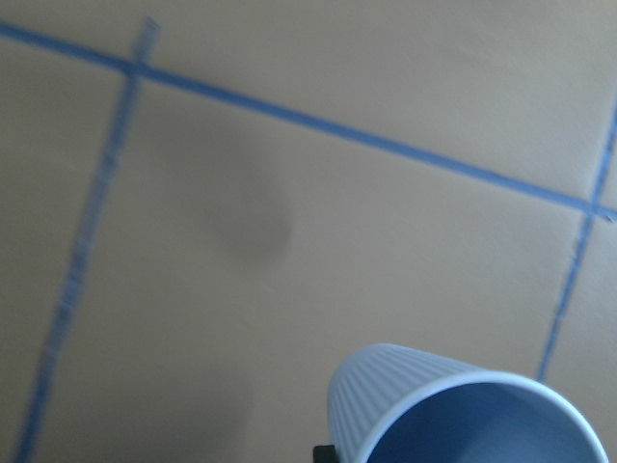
Measured from the camera, pixel <190, 376> is 12.1 inches away.
The 3D distance between pixel <190, 376> and pixel <197, 106> comes to 7.2 inches.
Pixel <98, 83> and pixel <147, 149> sit about 2.0 inches from each other.
Relative to the camera, pixel <101, 300> sits at a depth of 11.7 inches.
The range from the camera to pixel <98, 83> is 11.4 inches.
